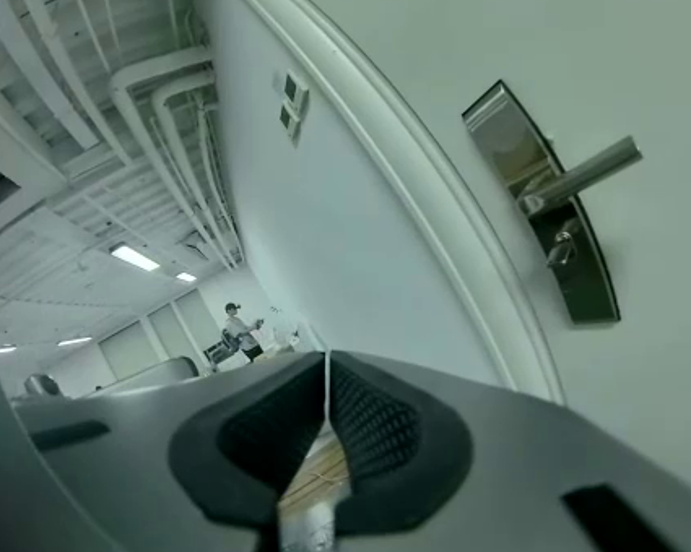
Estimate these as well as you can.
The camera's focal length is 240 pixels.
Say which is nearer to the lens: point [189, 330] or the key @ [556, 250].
the key @ [556, 250]

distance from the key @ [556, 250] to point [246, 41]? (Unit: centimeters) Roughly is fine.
about 94 cm

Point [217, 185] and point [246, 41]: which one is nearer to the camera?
point [246, 41]

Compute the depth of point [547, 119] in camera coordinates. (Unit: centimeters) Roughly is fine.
about 19 cm

